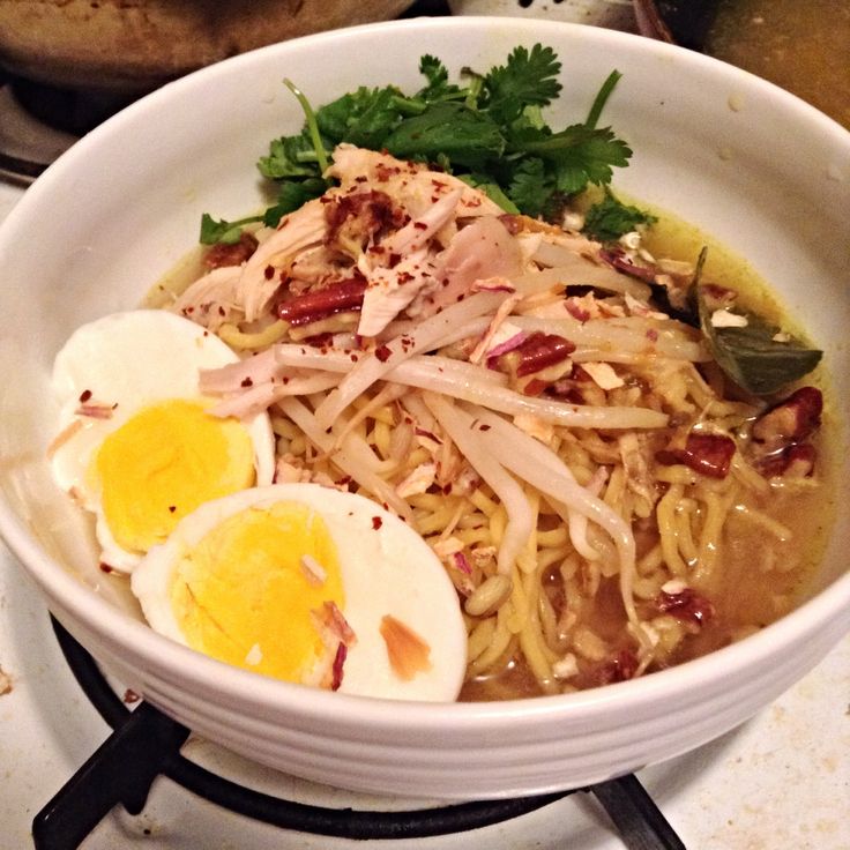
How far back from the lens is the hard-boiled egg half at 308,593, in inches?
Somewhere near 8.6 in.

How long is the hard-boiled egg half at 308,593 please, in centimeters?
5.4 cm, roughly.

